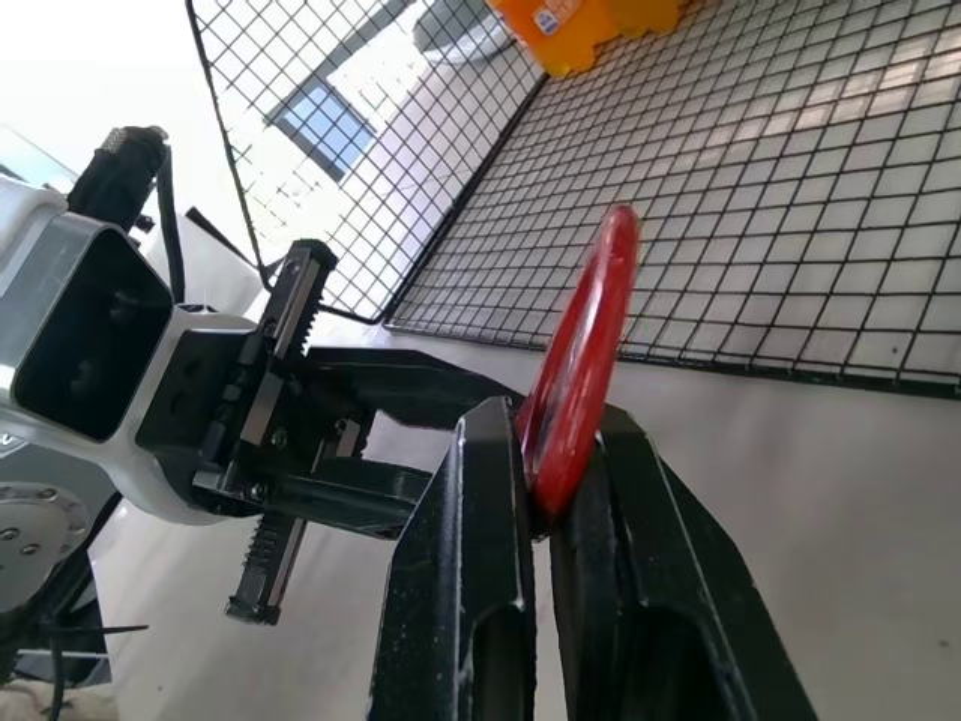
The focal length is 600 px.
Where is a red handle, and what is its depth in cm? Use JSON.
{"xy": [559, 419], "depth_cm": 6.6}
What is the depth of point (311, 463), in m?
0.169
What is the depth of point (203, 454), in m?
0.148
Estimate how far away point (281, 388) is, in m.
0.163
